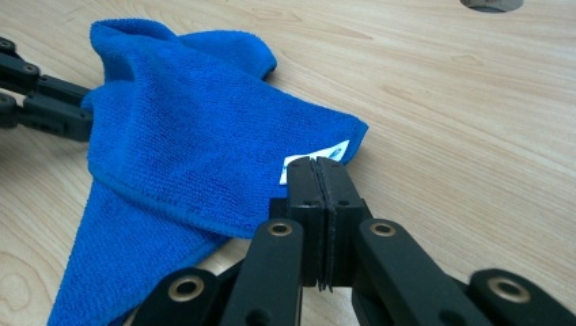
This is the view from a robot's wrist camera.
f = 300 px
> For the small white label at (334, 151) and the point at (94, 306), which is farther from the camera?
small white label at (334, 151)
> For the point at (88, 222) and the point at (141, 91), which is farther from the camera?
point at (141, 91)
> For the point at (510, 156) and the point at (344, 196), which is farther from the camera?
point at (510, 156)
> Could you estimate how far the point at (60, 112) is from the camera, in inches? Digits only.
6.8
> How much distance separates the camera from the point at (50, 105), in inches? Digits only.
6.8
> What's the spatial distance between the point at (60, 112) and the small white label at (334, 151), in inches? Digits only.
6.4
